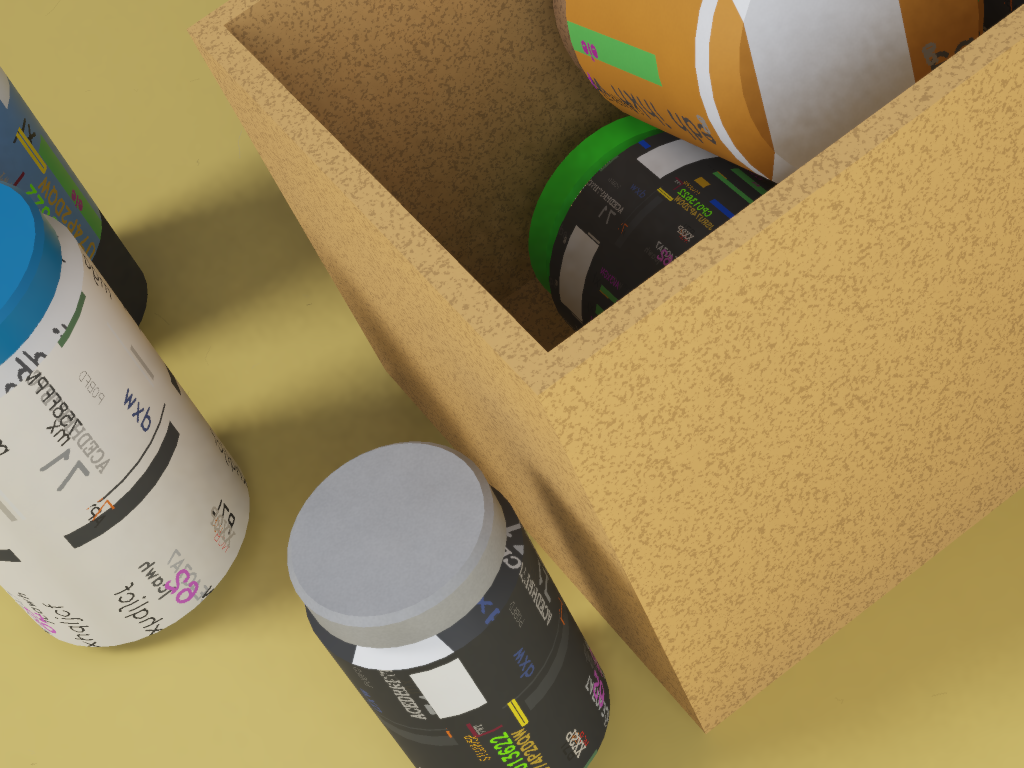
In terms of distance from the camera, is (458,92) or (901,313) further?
(458,92)

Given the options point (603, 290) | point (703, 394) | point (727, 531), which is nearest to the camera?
point (703, 394)

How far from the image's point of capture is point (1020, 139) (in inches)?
19.82

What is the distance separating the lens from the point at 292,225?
0.78m

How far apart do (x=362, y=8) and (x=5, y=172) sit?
0.16 m

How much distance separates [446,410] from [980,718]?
19.2 centimetres

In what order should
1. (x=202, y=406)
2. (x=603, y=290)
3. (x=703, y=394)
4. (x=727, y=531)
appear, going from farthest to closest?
(x=202, y=406) > (x=603, y=290) > (x=727, y=531) > (x=703, y=394)

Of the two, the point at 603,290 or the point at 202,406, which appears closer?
the point at 603,290

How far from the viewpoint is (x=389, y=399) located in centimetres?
70.7

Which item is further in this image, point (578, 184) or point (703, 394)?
point (578, 184)

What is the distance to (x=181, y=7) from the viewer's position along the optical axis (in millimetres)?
894

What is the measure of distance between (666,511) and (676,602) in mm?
38

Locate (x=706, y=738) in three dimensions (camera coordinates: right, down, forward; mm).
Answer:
(58, 106, 584)

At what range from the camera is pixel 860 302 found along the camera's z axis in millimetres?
506

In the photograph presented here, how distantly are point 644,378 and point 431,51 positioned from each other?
19.8 cm

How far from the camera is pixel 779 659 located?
584 mm

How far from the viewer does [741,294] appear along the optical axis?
47.8 cm

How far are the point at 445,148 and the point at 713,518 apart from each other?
0.19 m

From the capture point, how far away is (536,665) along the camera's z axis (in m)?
0.54

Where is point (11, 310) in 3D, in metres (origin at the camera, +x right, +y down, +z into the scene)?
(-0.145, -0.021, 0.569)

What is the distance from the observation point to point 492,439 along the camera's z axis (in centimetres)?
58.0

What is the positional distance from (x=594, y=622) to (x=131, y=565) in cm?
15.3

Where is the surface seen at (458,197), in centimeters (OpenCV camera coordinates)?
(-1.8, -6.4, 67.5)
